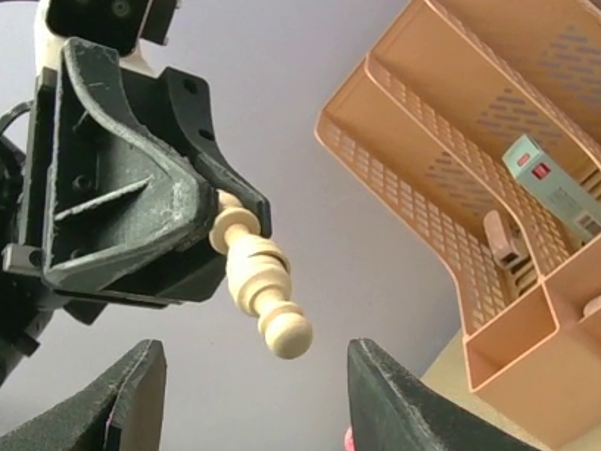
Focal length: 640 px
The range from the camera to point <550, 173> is 23.2 in.
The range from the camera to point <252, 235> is 7.0 in.
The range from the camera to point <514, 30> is 25.7 in.
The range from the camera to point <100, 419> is 3.6 in.
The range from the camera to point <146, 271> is 9.2 in.
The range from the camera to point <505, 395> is 18.9 in.
